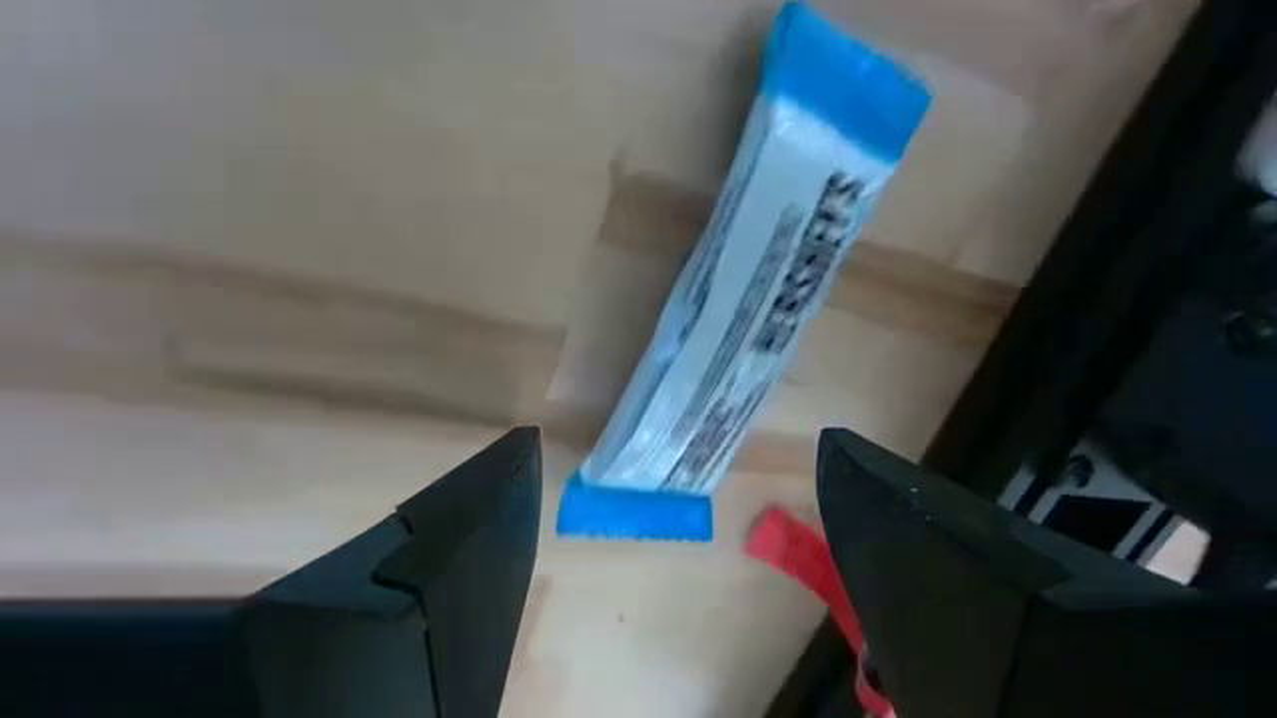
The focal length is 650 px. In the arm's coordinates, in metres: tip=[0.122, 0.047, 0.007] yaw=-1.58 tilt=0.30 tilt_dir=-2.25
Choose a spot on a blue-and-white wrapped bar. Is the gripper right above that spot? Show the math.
Blue-and-white wrapped bar: pixel (743, 300)
Going straight down, the gripper lands at: (683, 435)
Error right in the image ≈ 0.009 m
Error up in the image ≈ 0.025 m
Image right, in the arm's axes = (cos(yaw), sin(yaw)) = (cos(-1.58), sin(-1.58)) = (-0.009, -1.000)
Image up, in the arm's axes = (-sin(yaw), cos(yaw)) = (1.000, -0.009)
Move = error right × image right + error up × image up = 0.009 × (-0.009, -1.000) + 0.025 × (1.000, -0.009) = (0.025, -0.009) m
Target = tip + move = (0.122, 0.047) + (0.025, -0.009) = (0.147, 0.038) m
Length of the move = √(0.025² + (-0.009)²) = 0.027 m
Lined up (within 0.02 m)? 0.027 ≥ 0.02, so no
